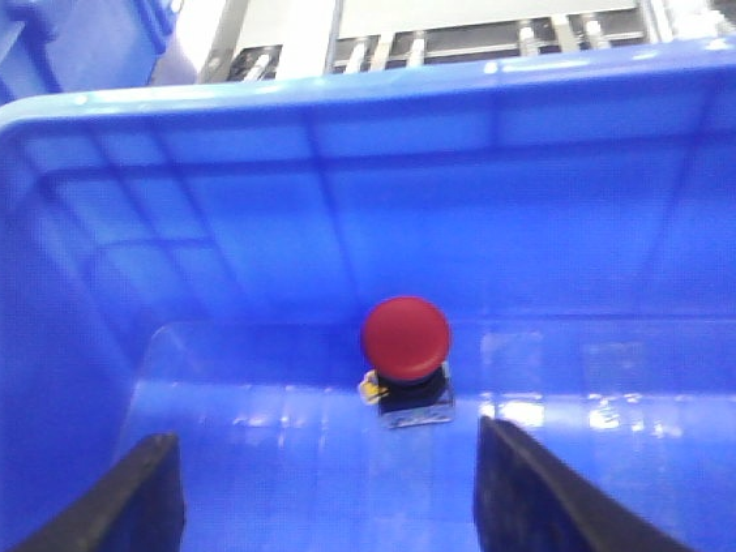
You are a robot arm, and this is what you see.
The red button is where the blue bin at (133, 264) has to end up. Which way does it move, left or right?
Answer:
Right
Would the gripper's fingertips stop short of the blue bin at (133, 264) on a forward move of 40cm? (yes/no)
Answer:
No
